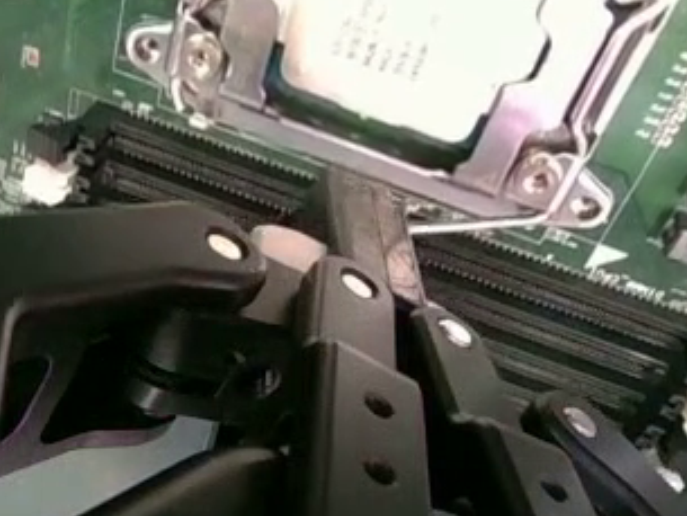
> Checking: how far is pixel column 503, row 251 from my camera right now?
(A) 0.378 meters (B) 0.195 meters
B
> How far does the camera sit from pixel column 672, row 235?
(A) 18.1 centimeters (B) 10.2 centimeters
A
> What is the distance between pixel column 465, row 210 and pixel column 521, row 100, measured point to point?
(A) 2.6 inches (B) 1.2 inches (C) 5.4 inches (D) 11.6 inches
B
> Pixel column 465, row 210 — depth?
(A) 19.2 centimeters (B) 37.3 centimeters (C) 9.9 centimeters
A
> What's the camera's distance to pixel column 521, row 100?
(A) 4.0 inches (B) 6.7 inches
B
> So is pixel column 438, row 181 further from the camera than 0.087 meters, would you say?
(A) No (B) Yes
B
